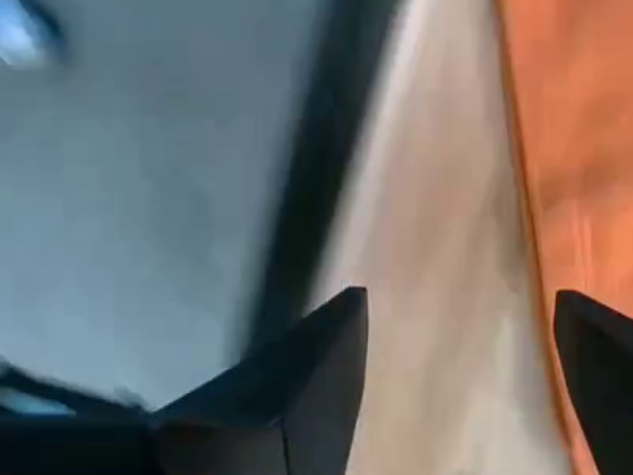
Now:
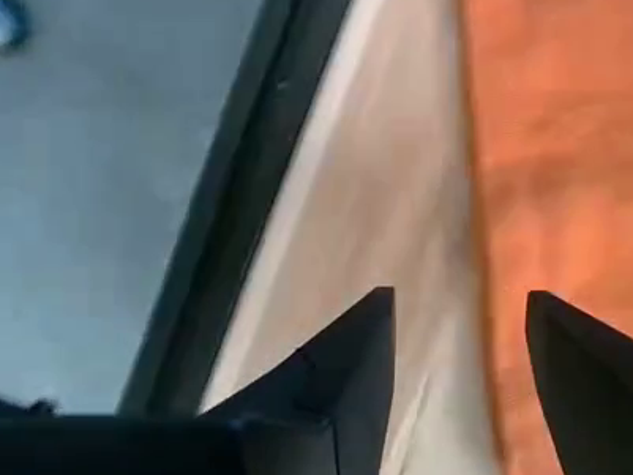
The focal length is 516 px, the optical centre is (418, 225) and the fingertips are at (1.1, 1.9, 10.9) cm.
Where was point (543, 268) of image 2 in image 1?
[592, 265]
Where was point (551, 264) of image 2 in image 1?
[599, 260]
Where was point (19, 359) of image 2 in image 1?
[112, 357]
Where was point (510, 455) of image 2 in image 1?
[573, 435]
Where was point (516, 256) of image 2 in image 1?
[566, 254]
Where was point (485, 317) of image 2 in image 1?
[542, 315]
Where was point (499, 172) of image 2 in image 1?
[545, 173]
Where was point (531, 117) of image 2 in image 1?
[574, 120]
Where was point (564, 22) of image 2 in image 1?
[599, 26]
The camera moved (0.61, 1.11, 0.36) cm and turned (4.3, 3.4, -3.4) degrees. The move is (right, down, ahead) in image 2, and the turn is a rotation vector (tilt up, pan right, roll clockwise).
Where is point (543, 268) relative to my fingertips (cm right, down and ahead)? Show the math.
Match in image 1: (592, 265)
Lens distortion: small
Without the rotation = (592, 265) rotated by (-4.3, -3.4, 3.4) degrees = (556, 312)
Shift in y = 312 - 268 = 44 px
Pixels from centre = 312 - 225 = 87 px
Depth = (focal length * move down - pixels from centre * move ahead) / shift = (516 * 1.11 - 87 * 0.36) / 44 = (572.76 - 31.32) / 44 = 541.44 / 44 = 12.3 cm
Right of the camera = (x - centre x) * depth / focal length = (543 - 418) * 12.3 / 516 = 3.0 cm
Down from the camera = (y - centre y) * depth / focal length = (268 - 225) * 12.3 / 516 = 1.0 cm
Offset = (right, down, depth) - fingertips = (3.0, 1.0, 12.3) - (1.1, 1.9, 10.9) = (1.9, -0.9, 1.4) cm
Would closing now pinch that exact spot? no
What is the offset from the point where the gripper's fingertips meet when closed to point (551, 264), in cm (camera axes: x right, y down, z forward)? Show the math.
Match in image 1: (599, 260)
Lens distortion: small
Without the rotation = (599, 260) rotated by (-4.3, -3.4, 3.4) degrees = (563, 308)
Shift in y = 308 - 264 = 44 px
Pixels from centre = 308 - 225 = 83 px
Depth = (focal length * move down - pixels from centre * move ahead) / shift = (516 * 1.11 - 83 * 0.36) / 44 = (572.76 - 29.88) / 44 = 542.88 / 44 = 12.3 cm
Right of the camera = (x - centre x) * depth / focal length = (551 - 418) * 12.3 / 516 = 3.2 cm
Down from the camera = (y - centre y) * depth / focal length = (264 - 225) * 12.3 / 516 = 0.9 cm
Offset = (right, down, depth) - fingertips = (3.2, 0.9, 12.3) - (1.1, 1.9, 10.9) = (2.1, -1.0, 1.4) cm
Would closing now pinch that exact spot? no
